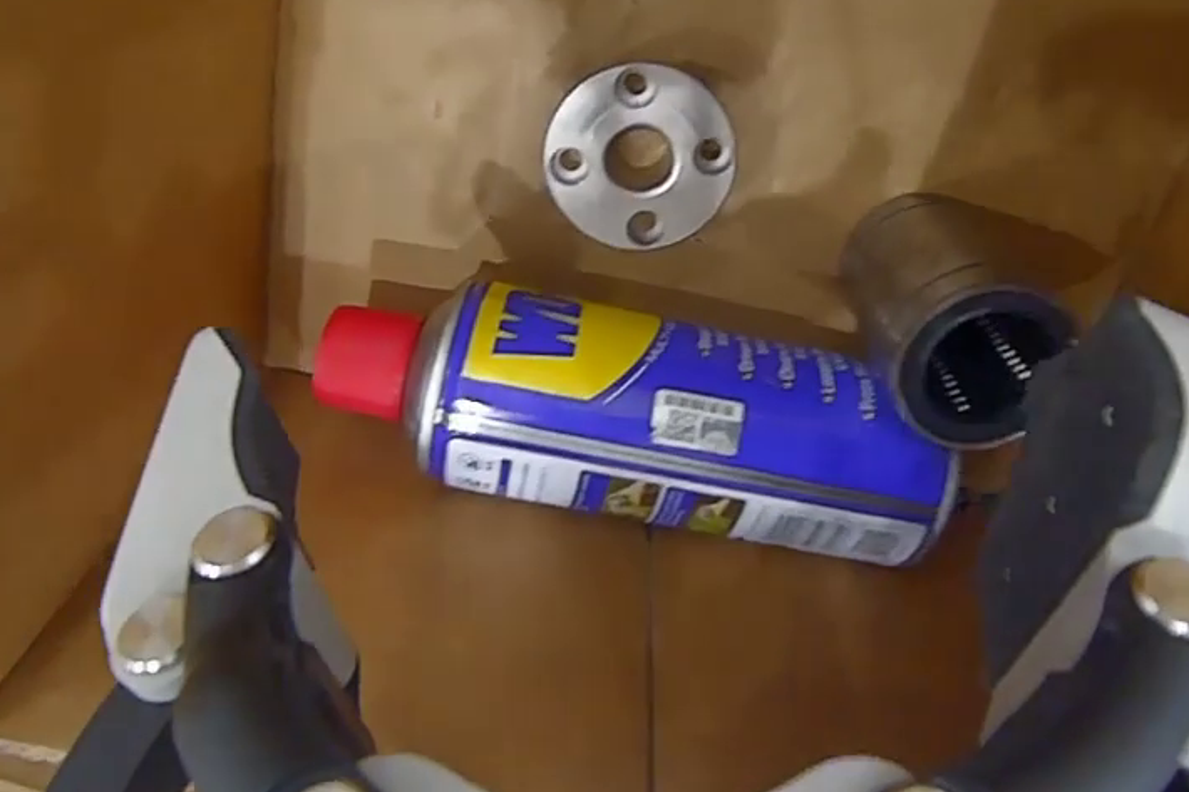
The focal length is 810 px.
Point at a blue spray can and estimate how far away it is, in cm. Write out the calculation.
Location: (690, 434)
Edges: (316, 354), (957, 475)
Apparent span = √((957 - 316)² + (475 - 354)²) = 652 px
Real span ≈ 19.2 cm
Depth = focal length × real span / apparent span = 810 × 19.2 / 652 = 23.9 cm
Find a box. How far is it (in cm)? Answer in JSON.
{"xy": [37, 30], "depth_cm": 13.8}
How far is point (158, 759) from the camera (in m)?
0.083
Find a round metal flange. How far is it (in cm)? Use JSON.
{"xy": [628, 158], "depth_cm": 24.3}
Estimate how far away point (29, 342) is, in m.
0.157
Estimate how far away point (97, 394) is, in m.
0.185
